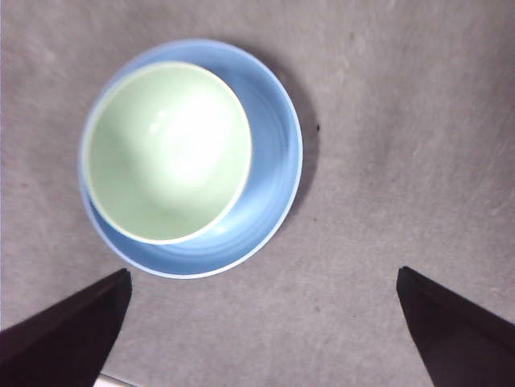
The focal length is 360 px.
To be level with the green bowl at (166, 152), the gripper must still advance 8 in.
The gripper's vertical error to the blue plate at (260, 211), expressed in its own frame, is 2 in down.
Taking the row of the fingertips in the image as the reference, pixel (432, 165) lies above it.
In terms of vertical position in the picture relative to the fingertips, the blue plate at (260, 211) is further up.
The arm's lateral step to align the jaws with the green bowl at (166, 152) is 3 in left.
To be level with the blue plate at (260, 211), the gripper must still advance 7 in.
